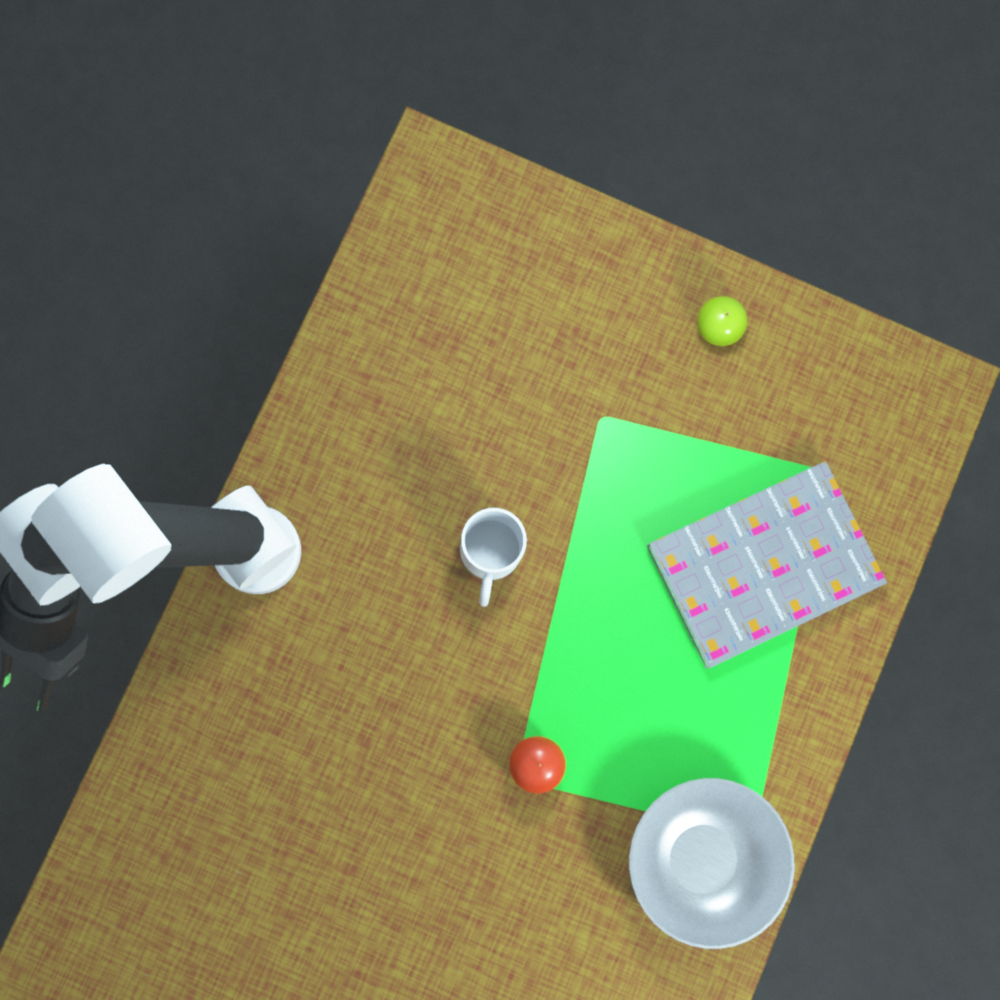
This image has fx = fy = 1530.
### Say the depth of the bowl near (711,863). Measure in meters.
1.79

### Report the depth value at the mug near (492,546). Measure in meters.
1.83

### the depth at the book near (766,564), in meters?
1.83

